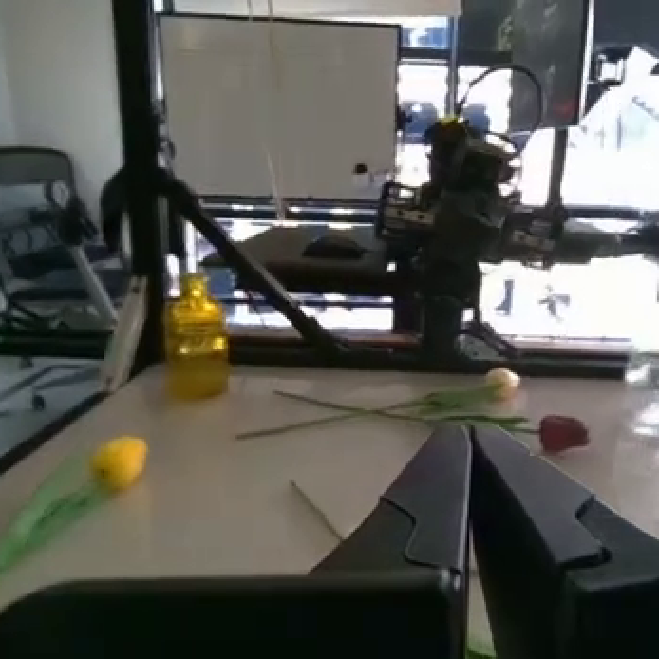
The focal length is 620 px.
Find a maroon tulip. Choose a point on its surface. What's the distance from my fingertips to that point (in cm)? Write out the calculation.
Where the fingertips would meet: at (479, 446), depth ≈ 10.9 cm
Maroon tulip: at (563, 430), depth ≈ 56.1 cm
Forward = object depth − fingertip depth = 56.1 − 10.9 = 45.2 cm
Right of the fingertips ≈ 12.0 cm
Down from the fingertips ≈ 6.2 cm
Straight-line distance = √(forward² + right² + down²) = √(45.2² + 12.0² + 6.2²) = 47.2 cm
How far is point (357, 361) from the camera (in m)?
0.777
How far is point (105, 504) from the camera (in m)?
0.450
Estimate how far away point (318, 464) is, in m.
0.527
